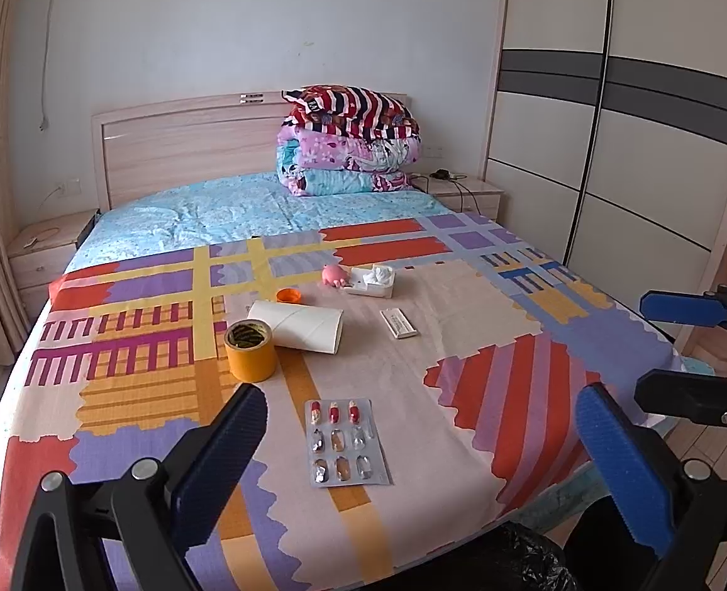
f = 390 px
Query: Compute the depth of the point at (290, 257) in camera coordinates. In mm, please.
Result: Maybe 569 mm.
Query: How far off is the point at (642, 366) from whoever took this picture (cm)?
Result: Depth: 36.8 cm.
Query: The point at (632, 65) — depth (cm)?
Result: Maybe 130.7 cm.
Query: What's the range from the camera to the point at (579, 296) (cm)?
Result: The point at (579, 296) sits about 50.2 cm away.
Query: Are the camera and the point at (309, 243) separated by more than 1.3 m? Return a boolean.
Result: False
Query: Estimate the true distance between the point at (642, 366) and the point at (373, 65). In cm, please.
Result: Best guess: 213.2 cm.
